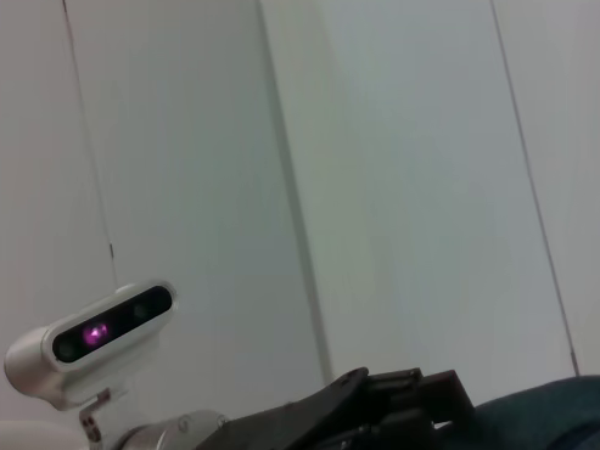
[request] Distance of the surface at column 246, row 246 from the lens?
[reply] 54.7 inches.
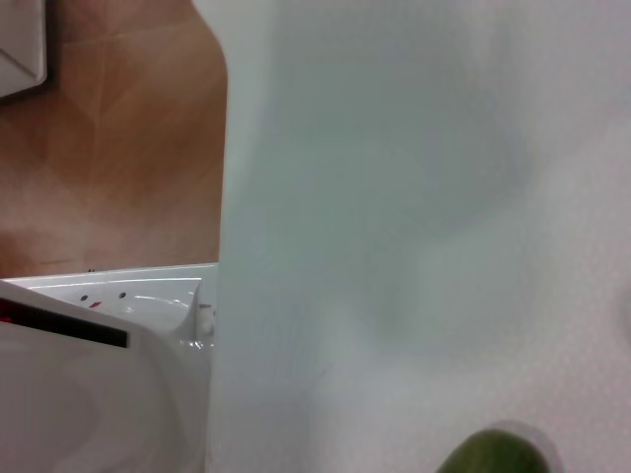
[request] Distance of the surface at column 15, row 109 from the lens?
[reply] 51.6 inches.
